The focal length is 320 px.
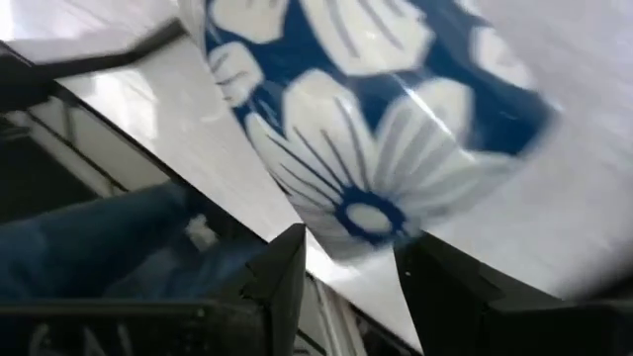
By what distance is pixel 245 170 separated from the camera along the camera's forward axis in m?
0.224

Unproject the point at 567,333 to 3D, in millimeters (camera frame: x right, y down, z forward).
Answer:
(32, 20, 40)

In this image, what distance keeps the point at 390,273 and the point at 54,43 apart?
31.5cm

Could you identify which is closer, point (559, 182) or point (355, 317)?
point (559, 182)

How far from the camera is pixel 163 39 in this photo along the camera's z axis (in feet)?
0.653

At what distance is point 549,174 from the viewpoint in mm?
134

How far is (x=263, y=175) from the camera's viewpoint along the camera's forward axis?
0.713 feet

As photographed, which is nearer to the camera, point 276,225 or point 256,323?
point 256,323

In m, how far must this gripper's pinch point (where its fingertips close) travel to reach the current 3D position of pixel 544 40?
0.099

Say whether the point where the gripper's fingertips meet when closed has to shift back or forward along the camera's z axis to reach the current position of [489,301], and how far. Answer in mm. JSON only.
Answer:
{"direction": "back", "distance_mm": 52}

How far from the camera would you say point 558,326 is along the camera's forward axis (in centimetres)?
4.2

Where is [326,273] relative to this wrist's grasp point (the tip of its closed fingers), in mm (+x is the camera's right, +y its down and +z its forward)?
(-4, 50, 128)

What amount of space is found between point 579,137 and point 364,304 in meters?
0.168

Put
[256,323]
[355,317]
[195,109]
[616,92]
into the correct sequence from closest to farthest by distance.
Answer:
[256,323]
[616,92]
[195,109]
[355,317]

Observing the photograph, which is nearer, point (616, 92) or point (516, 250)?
point (616, 92)

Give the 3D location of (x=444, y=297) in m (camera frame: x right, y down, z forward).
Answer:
(0.029, 0.026, 0.072)

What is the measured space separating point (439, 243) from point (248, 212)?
7.18 inches

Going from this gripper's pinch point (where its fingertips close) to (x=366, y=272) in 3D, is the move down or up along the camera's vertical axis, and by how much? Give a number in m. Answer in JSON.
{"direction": "down", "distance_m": 0.044}

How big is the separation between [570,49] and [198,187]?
9.64 inches

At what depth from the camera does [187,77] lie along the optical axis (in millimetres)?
206

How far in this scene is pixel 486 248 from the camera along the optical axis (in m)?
0.165

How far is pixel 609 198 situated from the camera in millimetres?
128

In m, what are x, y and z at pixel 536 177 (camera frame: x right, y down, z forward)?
(0.095, -0.001, 0.138)

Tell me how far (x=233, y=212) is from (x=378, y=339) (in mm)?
149

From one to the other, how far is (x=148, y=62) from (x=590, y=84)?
24.1 cm

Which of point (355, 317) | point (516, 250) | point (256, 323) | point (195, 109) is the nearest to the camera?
point (256, 323)

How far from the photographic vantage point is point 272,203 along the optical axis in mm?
227
